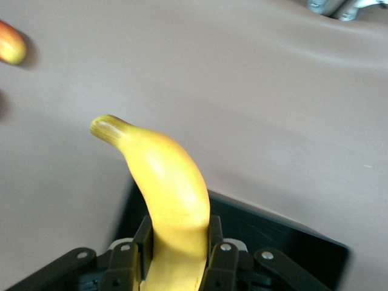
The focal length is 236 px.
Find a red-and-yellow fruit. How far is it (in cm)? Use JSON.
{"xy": [11, 49], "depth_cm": 39.5}
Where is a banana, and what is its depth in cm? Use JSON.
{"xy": [170, 188], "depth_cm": 14.6}
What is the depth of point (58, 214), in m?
0.430
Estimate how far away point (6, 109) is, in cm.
43.3
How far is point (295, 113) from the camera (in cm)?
41.4
